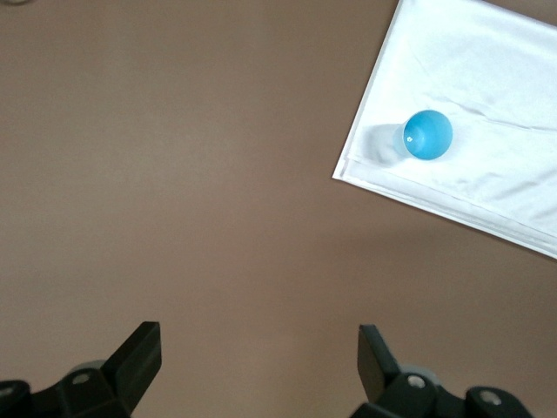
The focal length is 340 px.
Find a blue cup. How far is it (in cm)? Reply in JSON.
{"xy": [427, 134], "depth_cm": 54.1}
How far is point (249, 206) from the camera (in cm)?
61.0
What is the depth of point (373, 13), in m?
0.564
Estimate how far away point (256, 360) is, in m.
0.646
